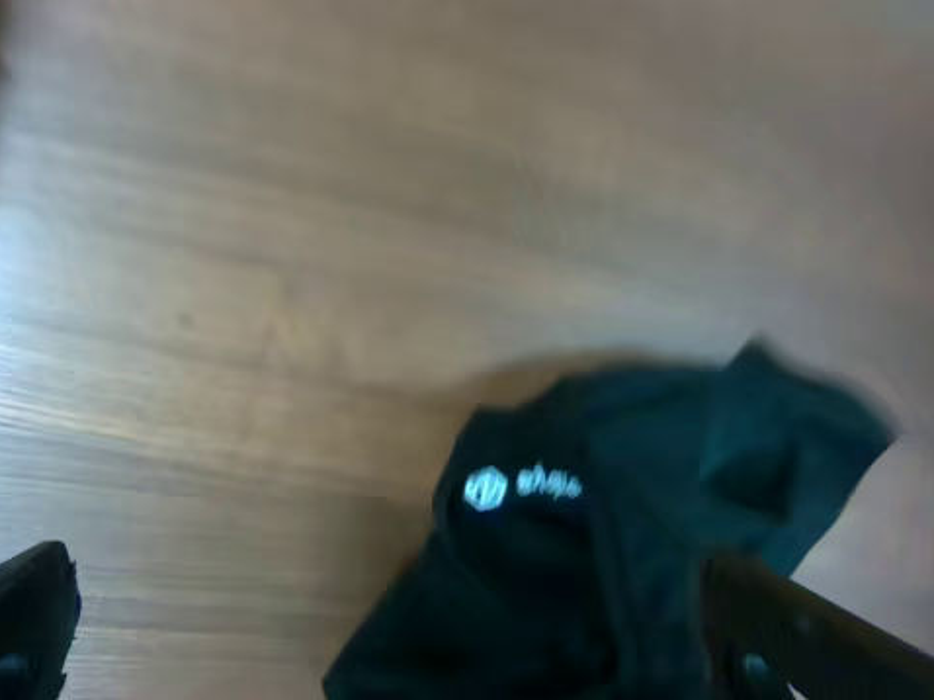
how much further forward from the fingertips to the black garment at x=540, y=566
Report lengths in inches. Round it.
7in

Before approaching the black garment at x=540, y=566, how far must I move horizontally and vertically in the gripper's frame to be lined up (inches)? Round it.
right 3in; down 7in

